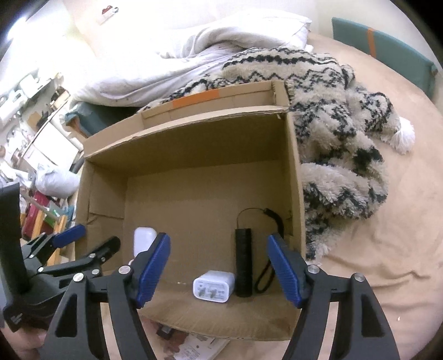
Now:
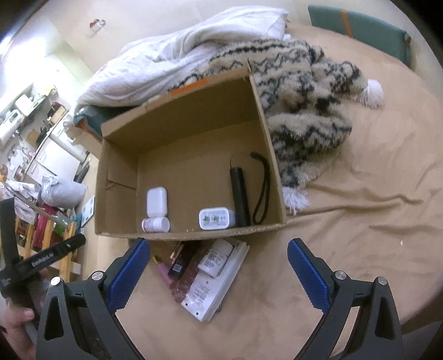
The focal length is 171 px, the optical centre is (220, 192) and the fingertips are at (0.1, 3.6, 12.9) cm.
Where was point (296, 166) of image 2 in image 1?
[316, 234]
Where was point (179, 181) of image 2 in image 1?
[174, 224]
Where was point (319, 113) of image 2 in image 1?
[356, 169]
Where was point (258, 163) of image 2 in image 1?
[271, 221]
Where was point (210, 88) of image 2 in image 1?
[229, 119]
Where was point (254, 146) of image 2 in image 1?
[270, 198]
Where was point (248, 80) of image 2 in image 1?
[283, 119]
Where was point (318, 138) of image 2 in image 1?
[351, 206]
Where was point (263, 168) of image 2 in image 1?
[275, 227]
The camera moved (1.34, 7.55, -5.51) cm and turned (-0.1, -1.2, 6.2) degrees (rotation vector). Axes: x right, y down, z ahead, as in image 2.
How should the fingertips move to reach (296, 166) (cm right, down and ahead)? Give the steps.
Match in image 1: (316, 234)
Lens distortion: too large to triangulate
Depth by eye ~ 23.5 cm
Right of the camera ~ 11.4 cm
Down from the camera ~ -3.8 cm
From the fingertips = (right, down, depth) - fingertips = (11.4, -3.8, 23.5) - (0.1, 3.6, 12.9) = (11.3, -7.4, 10.6) cm
Between the fingers? no
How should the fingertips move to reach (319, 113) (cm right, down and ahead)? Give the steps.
Match in image 1: (356, 169)
Lens distortion: too large to triangulate
Depth by eye ~ 21.2 cm
Right of the camera ~ 15.4 cm
Down from the camera ~ -12.2 cm
From the fingertips = (right, down, depth) - fingertips = (15.4, -12.2, 21.2) - (0.1, 3.6, 12.9) = (15.3, -15.8, 8.3) cm
Between the fingers? no
